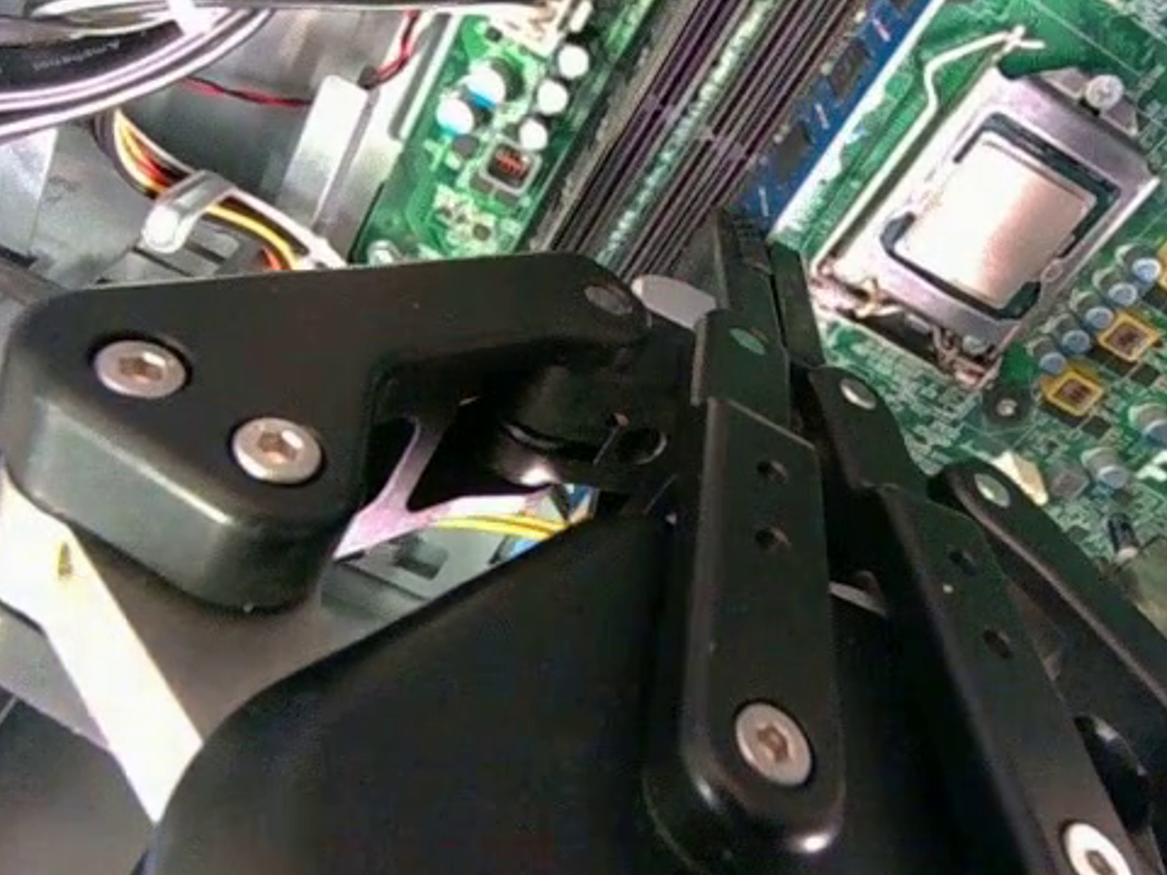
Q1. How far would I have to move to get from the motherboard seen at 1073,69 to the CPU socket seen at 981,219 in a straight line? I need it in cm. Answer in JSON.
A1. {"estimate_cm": 3.5}

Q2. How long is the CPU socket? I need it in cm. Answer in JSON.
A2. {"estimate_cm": 7.1}

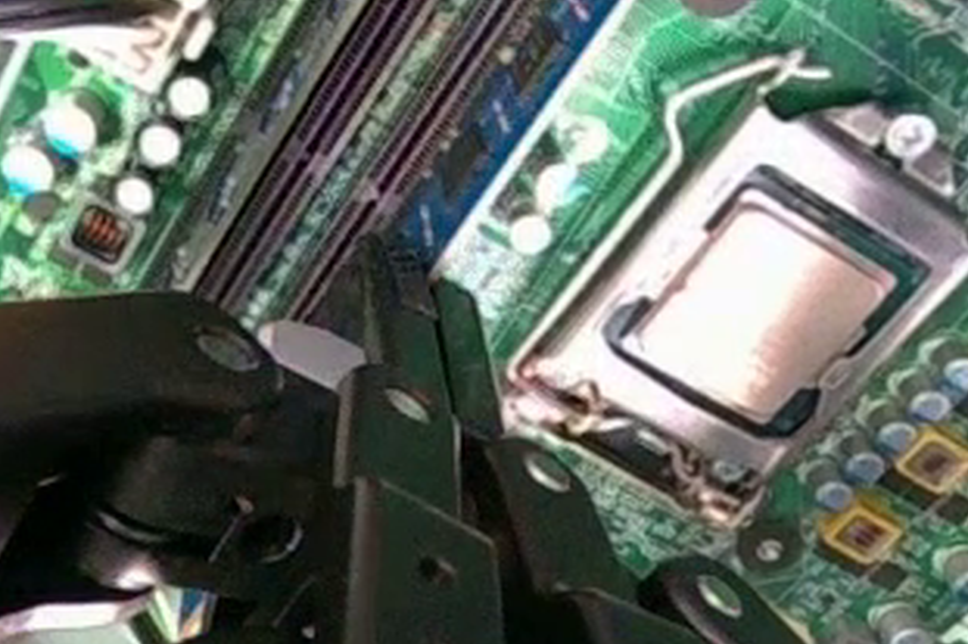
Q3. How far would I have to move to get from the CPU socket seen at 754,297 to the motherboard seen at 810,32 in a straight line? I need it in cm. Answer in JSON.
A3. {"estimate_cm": 4.1}

